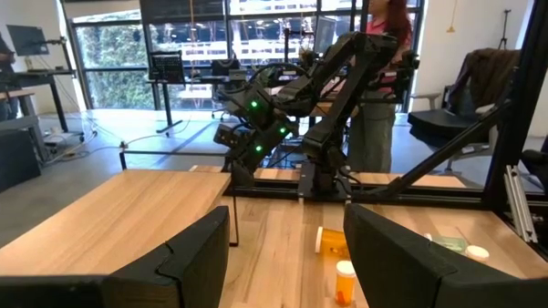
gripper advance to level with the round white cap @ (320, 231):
0.353 m
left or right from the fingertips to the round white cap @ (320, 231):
right
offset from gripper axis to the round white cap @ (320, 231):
0.096 m to the right and 0.227 m down
